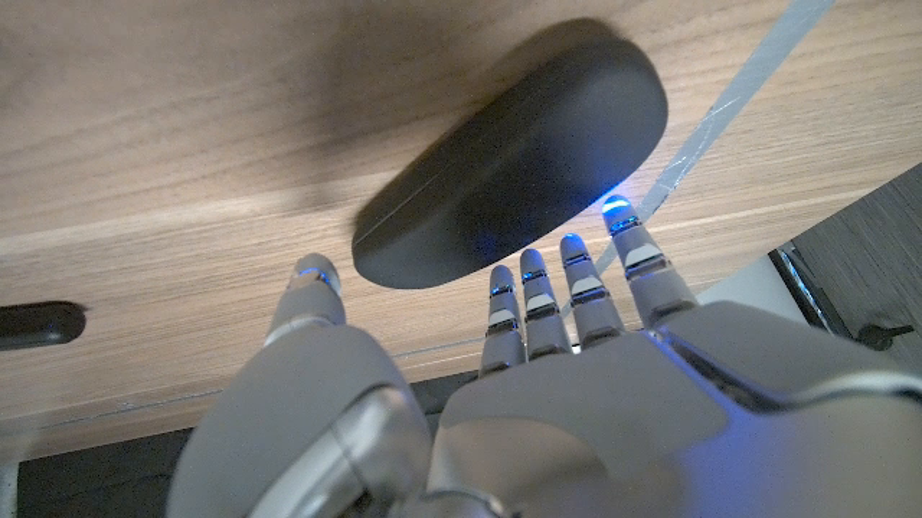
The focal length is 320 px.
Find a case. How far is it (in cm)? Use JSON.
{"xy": [520, 151], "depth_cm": 11.8}
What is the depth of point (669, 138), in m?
0.163
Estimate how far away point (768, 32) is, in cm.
12.2
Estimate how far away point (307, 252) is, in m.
0.192
